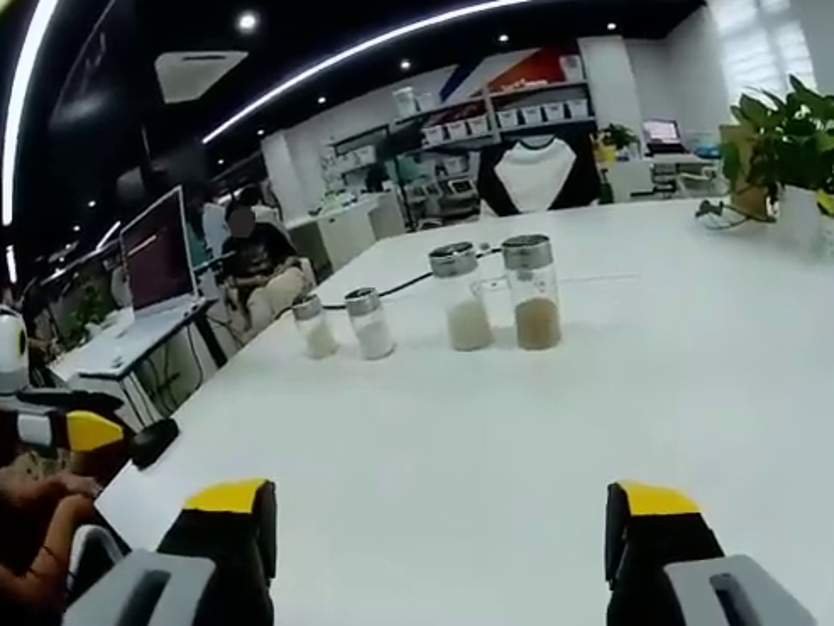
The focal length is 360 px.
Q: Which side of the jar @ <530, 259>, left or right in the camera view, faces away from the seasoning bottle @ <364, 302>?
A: right
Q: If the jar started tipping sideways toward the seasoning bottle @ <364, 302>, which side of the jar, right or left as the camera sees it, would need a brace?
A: left
